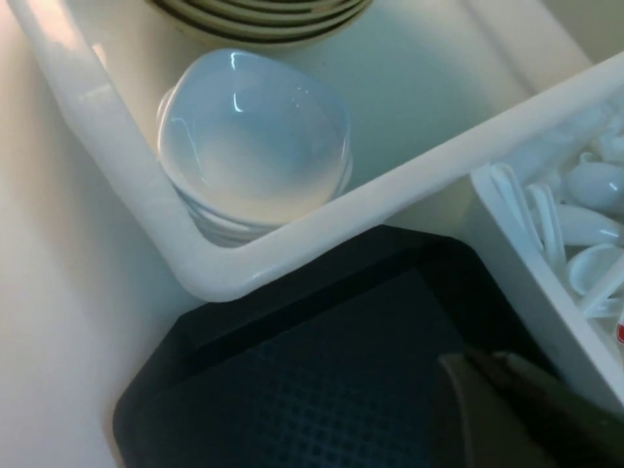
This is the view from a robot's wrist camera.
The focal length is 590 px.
Does the bowl @ [254, 125] measure less than 9.3 inches from side to side?
=> yes
Give the depth of the spoon @ [601, 186] relative to the camera. (Unit: inches)
=> 18.2 inches
How much distance lies between the bowl @ [254, 125] and the spoon @ [601, 186], point to point in inches?
=> 10.8 inches
